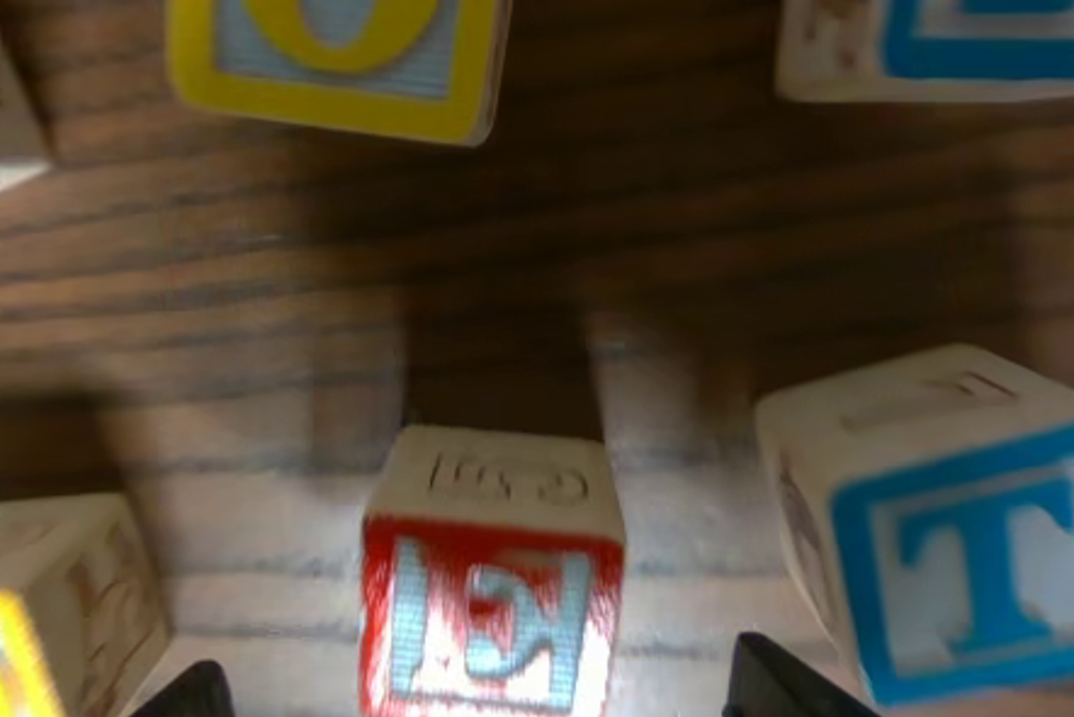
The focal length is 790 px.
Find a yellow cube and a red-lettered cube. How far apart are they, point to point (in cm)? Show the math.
Yellow cube: at (353, 64), depth ~ 7.2 cm
Red-lettered cube: at (494, 533), depth ~ 8.7 cm
Gap across the image ~ 4.7 cm
Depth gap = 8.7 - 7.2 = 1.5 cm
Straight-line distance = sqrt(gap across the image**2 + depth gap**2) = sqrt(4.7**2 + 1.5**2) = 4.9 cm
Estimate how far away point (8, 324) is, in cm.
11.6
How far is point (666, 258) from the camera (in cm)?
10.5
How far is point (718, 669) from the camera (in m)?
0.125
